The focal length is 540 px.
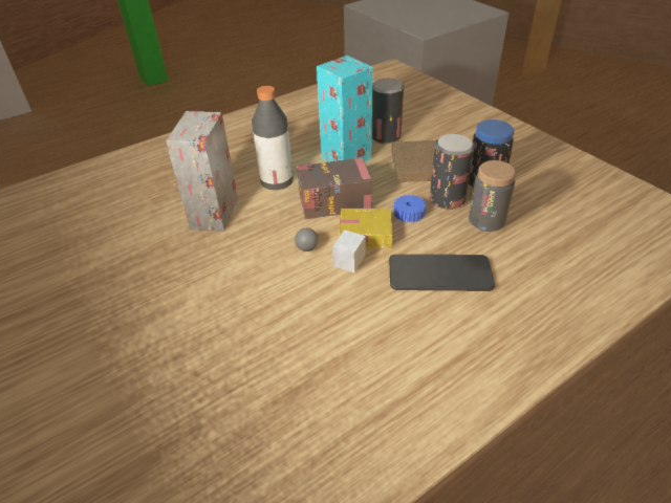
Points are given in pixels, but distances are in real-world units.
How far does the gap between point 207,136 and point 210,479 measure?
1.627 feet

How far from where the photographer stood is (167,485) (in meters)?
0.615

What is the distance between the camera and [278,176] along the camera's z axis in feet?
3.336

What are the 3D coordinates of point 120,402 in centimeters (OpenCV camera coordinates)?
(-27.8, 19.6, 69.8)

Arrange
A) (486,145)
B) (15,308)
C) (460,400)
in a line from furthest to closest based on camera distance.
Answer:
(486,145)
(15,308)
(460,400)

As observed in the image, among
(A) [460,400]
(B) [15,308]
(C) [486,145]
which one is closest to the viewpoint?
(A) [460,400]

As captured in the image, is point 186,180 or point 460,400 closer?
point 460,400

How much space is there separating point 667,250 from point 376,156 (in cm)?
55.2

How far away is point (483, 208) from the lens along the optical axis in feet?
2.928

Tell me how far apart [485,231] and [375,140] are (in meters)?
0.350

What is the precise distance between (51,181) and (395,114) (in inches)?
27.81

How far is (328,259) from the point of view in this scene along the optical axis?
2.912 feet

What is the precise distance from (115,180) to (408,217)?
0.588 metres

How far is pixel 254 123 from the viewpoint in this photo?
0.957 m

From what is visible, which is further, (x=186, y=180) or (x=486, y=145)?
(x=486, y=145)

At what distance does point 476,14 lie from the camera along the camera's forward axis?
2181 mm

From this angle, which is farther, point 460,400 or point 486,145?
point 486,145

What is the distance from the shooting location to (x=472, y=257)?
86.9cm

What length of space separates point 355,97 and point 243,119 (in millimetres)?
360

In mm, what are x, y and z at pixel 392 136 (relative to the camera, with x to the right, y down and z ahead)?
(121, -243, 1136)

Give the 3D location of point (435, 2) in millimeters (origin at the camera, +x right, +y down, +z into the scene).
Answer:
(429, -1067, 2299)

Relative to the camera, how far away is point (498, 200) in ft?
2.871

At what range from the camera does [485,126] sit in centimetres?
96.2
